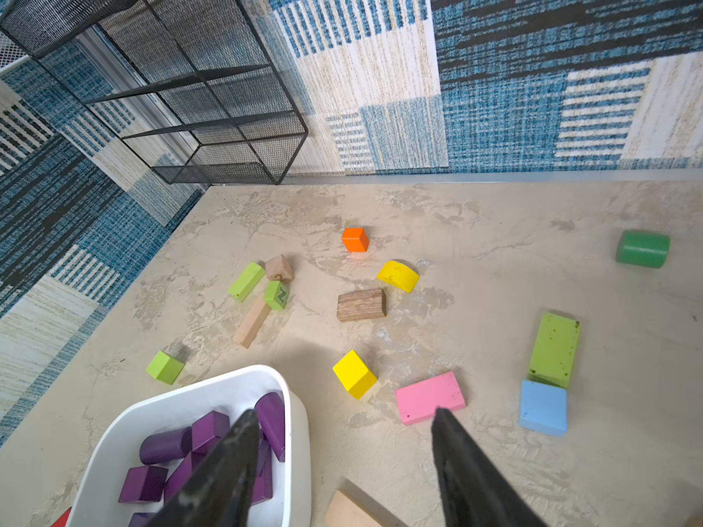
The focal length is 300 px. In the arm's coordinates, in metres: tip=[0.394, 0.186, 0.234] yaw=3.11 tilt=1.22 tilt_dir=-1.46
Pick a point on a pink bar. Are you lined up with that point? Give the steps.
Pink bar: at (429, 396)
Spot straight below the gripper: (442, 502)
Offset right in the picture ≈ 0.006 m (as if seen from straight overhead; perspective puts the point's pixel left of the landing spot)
Offset up in the picture ≈ 0.073 m
Picture right, in the arm's axes = (cos(yaw), sin(yaw)) = (cos(3.11), sin(3.11)) = (-1.000, 0.032)
Picture up, in the arm's axes = (-sin(yaw), cos(yaw)) = (-0.032, -1.000)
Move = offset right × picture right + offset up × picture up = 0.006 × (-1.000, 0.032) + 0.073 × (-0.032, -1.000) = (-0.008, -0.073) m
New position = tip + move = (0.394, 0.186) + (-0.008, -0.073) = (0.386, 0.113) m
Length of the move = √((-0.008)² + (-0.073)²) = 0.073 m
Lined up (within 0.02 m)? 0.073 ≥ 0.02, so no
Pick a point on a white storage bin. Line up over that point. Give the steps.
White storage bin: at (298, 438)
Spot straight below the gripper: (442, 502)
Offset right in the picture ≈ -0.117 m
Offset up in the picture ≈ 0.043 m
Picture right, in the arm's axes = (cos(yaw), sin(yaw)) = (cos(3.11), sin(3.11)) = (-1.000, 0.032)
Picture up, in the arm's axes = (-sin(yaw), cos(yaw)) = (-0.032, -1.000)
Move = offset right × picture right + offset up × picture up = -0.117 × (-1.000, 0.032) + 0.043 × (-0.032, -1.000) = (0.116, -0.047) m
New position = tip + move = (0.394, 0.186) + (0.116, -0.047) = (0.510, 0.139) m
Length of the move = √(0.116² + (-0.047)²) = 0.125 m
Lined up already (within 0.02 m)? 0.125 ≥ 0.02, so no
